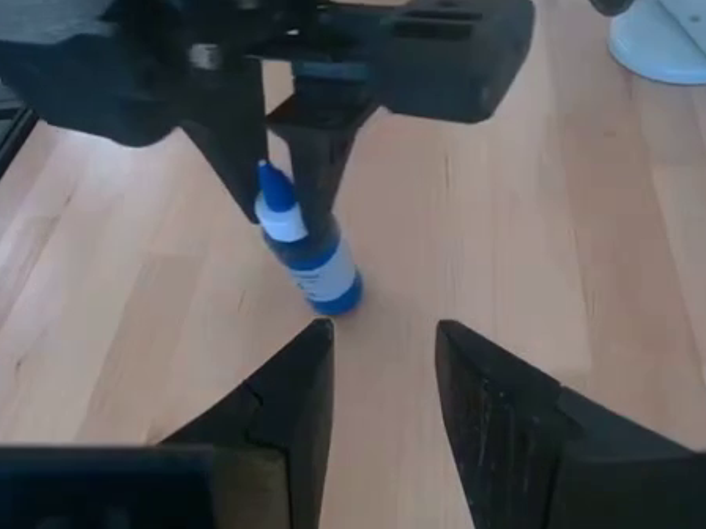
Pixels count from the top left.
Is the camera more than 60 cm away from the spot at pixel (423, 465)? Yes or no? No
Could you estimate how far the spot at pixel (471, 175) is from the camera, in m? 0.341
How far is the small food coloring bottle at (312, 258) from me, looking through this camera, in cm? 24.6
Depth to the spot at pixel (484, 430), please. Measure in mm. 82
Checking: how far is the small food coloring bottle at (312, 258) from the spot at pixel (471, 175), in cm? 14.7
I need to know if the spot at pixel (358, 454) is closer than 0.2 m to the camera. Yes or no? No
